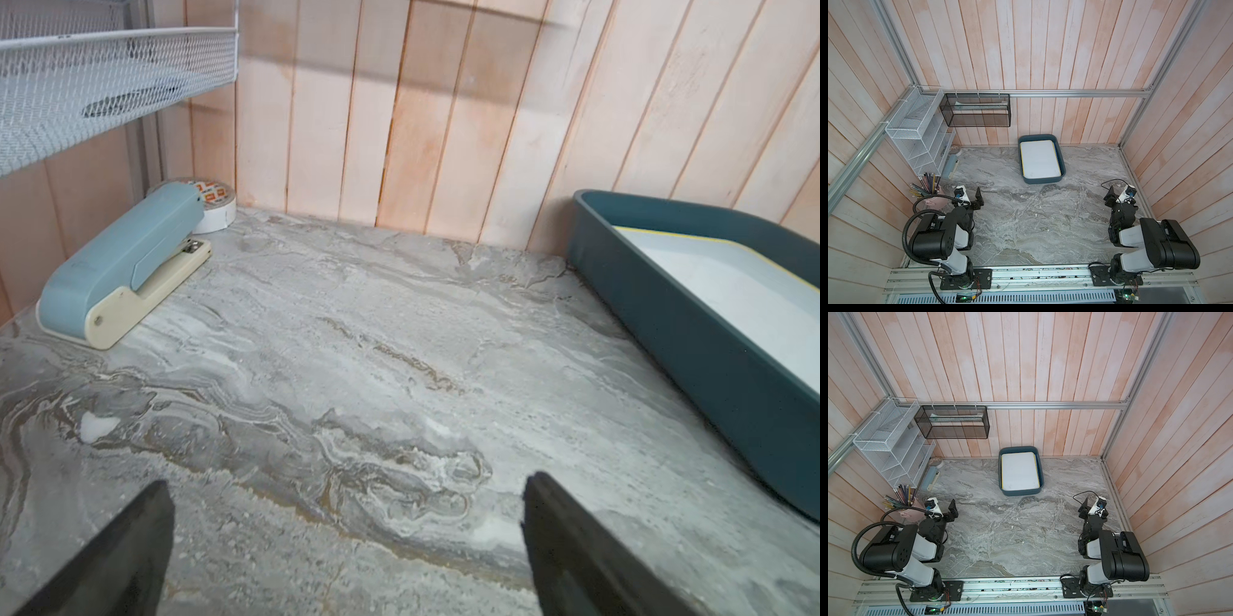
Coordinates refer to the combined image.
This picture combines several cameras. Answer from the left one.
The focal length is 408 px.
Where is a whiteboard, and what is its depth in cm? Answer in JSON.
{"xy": [799, 330], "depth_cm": 36.3}
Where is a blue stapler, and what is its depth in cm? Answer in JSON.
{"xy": [125, 266], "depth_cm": 28.5}
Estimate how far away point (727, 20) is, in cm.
41.2
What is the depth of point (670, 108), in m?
0.450
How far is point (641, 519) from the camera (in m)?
0.225
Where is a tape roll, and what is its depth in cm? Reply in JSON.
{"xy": [217, 205], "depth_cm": 43.8}
